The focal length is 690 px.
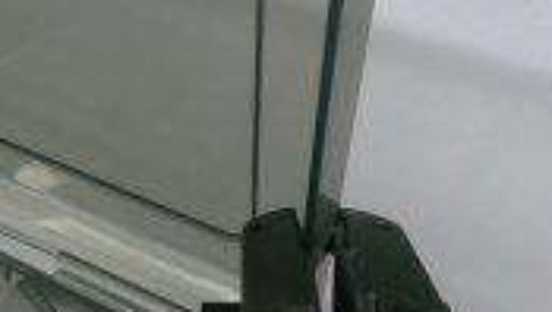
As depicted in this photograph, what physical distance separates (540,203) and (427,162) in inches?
1.18

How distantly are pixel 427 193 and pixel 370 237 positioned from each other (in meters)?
0.085

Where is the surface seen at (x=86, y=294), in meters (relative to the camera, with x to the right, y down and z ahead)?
(-0.035, 0.025, 0.122)

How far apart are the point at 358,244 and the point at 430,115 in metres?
0.105

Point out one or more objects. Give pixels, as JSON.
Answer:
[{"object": "lid", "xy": [332, 23]}]

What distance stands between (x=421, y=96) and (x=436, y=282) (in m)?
0.057

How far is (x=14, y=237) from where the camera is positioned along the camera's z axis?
0.129m

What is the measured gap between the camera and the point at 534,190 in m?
0.175

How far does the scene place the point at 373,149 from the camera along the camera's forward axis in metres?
0.185

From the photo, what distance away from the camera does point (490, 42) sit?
0.673ft

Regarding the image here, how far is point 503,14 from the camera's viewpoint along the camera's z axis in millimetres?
212

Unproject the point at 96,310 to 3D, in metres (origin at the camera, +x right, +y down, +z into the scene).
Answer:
(-0.033, 0.029, 0.125)

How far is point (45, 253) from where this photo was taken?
0.126m

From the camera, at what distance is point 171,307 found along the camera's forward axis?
11.1 cm

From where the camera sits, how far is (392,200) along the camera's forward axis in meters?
0.175
